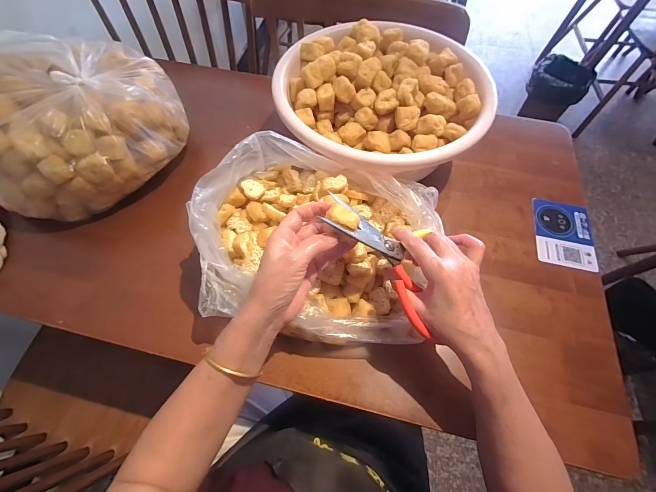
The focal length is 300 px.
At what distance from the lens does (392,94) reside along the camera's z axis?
474 millimetres

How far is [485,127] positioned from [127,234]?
1.909ft

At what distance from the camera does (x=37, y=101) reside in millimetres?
402

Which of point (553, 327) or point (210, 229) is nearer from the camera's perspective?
point (210, 229)

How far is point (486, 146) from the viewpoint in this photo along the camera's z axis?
599 mm

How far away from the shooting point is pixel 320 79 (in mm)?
476

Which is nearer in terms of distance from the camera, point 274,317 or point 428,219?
point 274,317

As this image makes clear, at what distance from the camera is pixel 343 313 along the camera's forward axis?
38.1cm

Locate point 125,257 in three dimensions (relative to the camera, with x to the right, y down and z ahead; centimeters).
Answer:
(-32.3, 1.8, 48.1)

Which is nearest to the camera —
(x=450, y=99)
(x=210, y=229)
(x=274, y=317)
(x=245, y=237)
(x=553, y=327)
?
(x=274, y=317)

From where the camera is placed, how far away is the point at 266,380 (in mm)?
382

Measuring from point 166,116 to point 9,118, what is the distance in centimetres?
18.5

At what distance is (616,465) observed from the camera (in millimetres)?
342

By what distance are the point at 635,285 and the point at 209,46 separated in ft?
4.837

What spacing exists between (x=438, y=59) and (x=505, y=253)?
338mm

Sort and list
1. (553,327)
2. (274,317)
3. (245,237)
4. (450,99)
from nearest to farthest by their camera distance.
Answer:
(274,317) → (245,237) → (553,327) → (450,99)

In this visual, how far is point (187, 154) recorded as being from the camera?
22.28 inches

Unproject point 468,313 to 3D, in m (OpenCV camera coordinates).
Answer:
(0.137, 0.067, 0.296)

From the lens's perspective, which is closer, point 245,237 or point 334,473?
point 334,473

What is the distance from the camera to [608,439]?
351 millimetres

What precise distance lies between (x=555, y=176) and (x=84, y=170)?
768 millimetres

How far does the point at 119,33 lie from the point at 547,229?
42.42 inches

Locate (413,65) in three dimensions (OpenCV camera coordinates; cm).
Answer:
(14.0, -29.5, 49.4)
